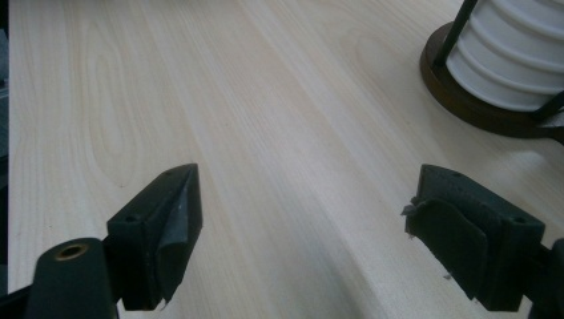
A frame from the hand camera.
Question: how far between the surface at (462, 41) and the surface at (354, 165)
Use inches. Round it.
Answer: ~4 in.

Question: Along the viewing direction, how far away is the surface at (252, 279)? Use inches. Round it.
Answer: ~6 in.

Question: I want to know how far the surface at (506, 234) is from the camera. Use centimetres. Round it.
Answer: ~6 cm.

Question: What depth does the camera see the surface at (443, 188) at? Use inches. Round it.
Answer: ~3 in.

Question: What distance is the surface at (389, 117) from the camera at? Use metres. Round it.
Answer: ~0.19 m.

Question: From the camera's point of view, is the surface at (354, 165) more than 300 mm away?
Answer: No.

